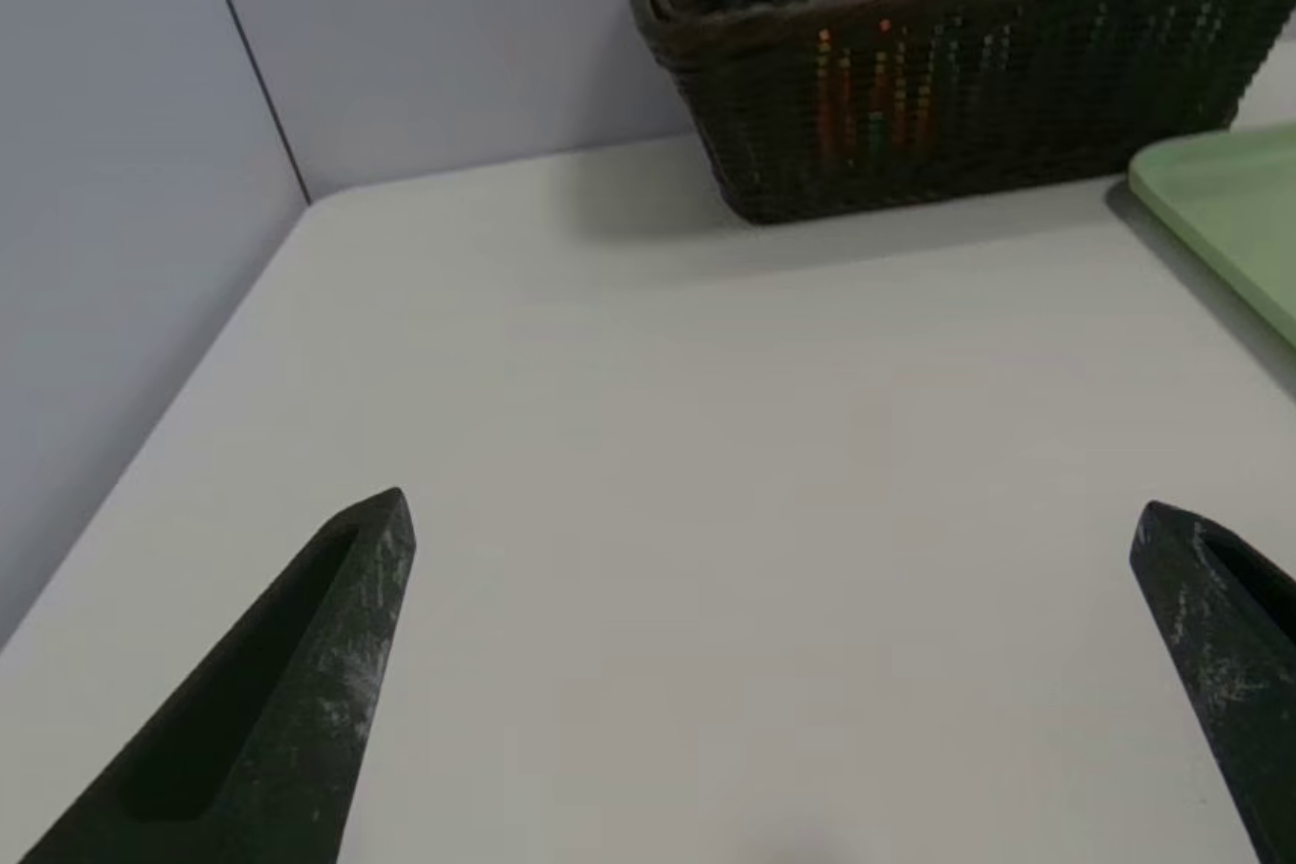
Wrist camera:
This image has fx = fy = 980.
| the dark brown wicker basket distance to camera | 409mm |
